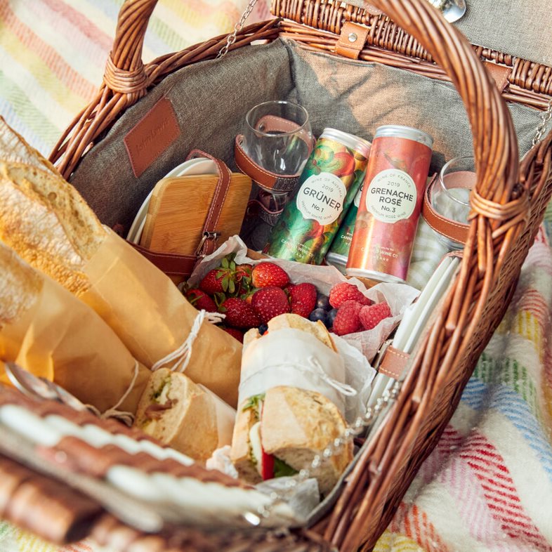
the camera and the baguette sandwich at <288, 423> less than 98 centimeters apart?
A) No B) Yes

B)

